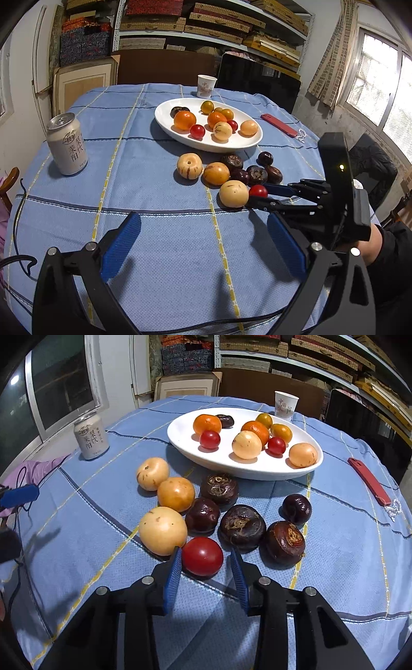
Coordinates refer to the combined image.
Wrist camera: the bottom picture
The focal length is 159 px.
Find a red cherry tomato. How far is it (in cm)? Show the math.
Position in the image: (203, 555)
Edges: (181, 555), (224, 559)
Apparent size = sqrt((224 - 181)**2 + (559 - 555)**2) = 43 px
Physical size ~ 3.2 cm
Depth = focal length * physical size / apparent size = 159 * 3.2 / 43 = 11.8 cm
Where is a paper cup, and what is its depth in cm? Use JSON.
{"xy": [285, 405], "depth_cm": 33.0}
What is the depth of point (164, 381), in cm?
107.6
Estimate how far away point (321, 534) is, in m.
0.14
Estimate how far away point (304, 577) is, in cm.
11.6
